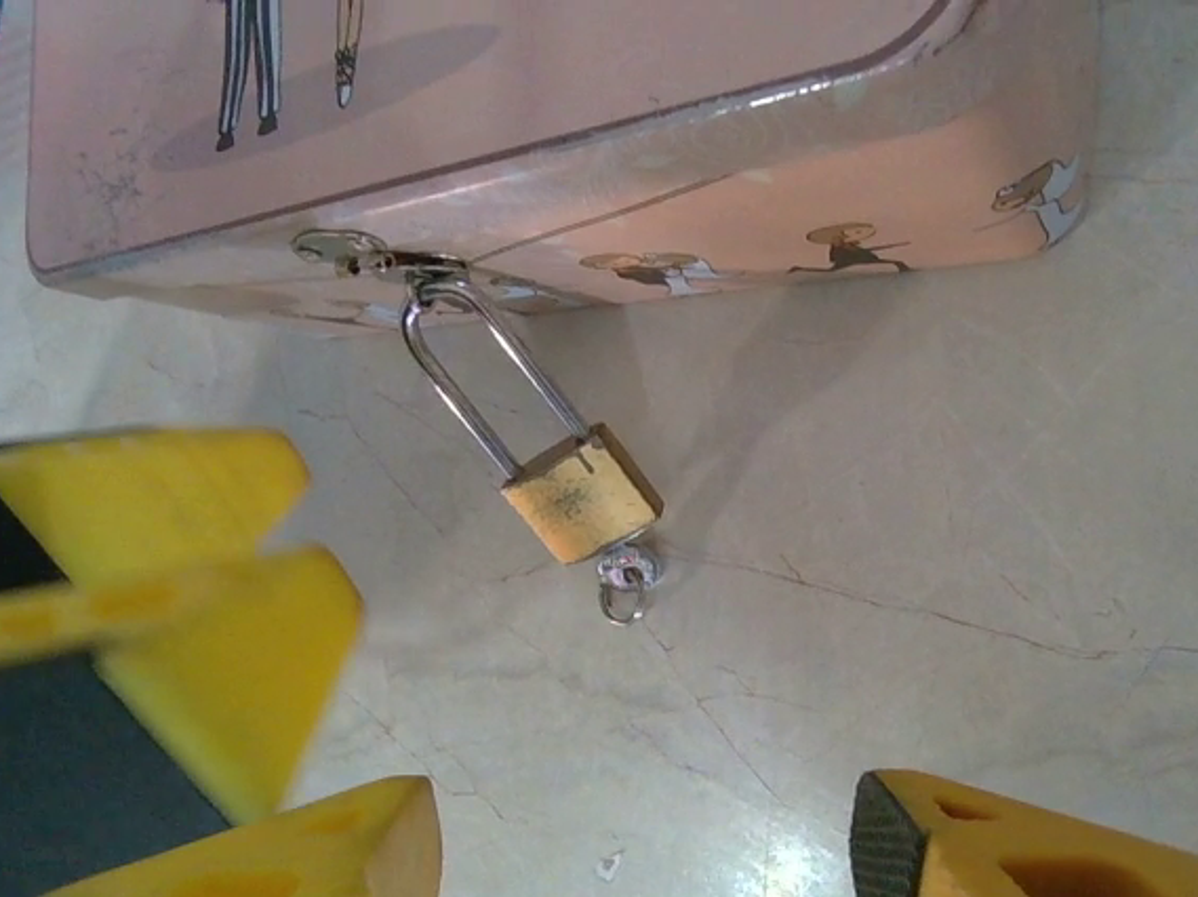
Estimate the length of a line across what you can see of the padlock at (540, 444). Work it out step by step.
True span ≈ 7.4 cm
Edge pixels: (411, 293), (623, 541)
Span in pixels = √((623 - 411)² + (541 - 293)²) = 326 px
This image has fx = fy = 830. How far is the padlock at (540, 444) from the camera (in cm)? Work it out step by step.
Depth = focal length · true span / span in pixels = 830 · 7.4 / 326 = 18.8 cm
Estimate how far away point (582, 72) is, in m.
0.115
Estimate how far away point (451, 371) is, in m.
0.248
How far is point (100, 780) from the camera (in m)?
0.099
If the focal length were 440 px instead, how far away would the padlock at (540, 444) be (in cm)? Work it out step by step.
Depth = focal length · true span / span in pixels = 440 · 7.4 / 326 = 10.0 cm
